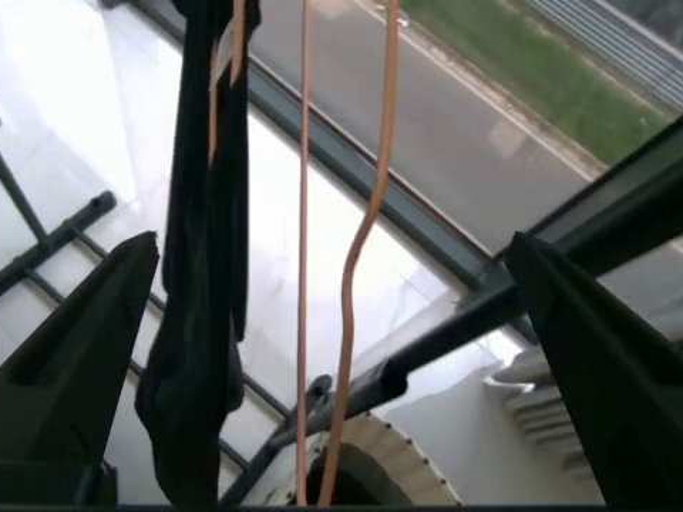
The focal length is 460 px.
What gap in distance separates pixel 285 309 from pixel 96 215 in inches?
20.57

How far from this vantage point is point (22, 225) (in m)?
0.98

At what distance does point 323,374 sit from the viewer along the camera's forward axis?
114.2 cm

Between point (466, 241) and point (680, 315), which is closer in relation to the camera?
point (680, 315)

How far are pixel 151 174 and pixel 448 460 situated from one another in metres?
1.08

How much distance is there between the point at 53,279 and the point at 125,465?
1.468 ft

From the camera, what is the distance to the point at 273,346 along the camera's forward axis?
1.12 metres

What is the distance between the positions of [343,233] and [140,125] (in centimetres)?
64.4

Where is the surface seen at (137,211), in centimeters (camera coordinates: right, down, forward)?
(-52.3, -11.5, 113.1)

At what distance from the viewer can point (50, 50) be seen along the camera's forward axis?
1.21m

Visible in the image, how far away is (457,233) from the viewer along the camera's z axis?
54.06 inches

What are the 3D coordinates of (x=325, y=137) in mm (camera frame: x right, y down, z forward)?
(-50, -344, 1335)

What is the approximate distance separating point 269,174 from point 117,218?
16.94 inches

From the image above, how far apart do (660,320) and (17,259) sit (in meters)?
1.31

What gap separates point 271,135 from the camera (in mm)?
1352

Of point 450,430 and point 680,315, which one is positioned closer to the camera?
point 680,315

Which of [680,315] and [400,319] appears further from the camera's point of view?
[400,319]

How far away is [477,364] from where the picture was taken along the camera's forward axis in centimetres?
133.7

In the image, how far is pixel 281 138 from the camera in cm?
136.4

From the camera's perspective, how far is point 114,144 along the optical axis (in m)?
1.18

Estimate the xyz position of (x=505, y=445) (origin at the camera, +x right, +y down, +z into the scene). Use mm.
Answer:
(441, 513, 1285)
